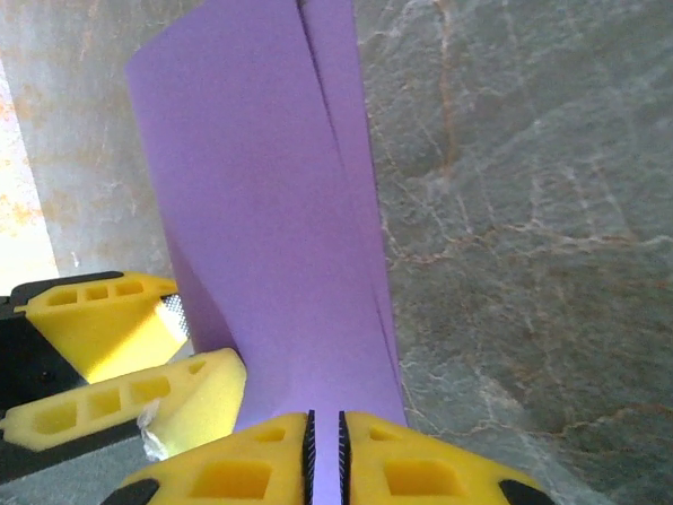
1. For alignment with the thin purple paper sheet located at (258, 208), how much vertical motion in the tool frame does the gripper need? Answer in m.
up by 0.029
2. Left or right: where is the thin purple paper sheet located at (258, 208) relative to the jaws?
left
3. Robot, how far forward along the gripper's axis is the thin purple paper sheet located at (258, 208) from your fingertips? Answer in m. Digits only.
0.061
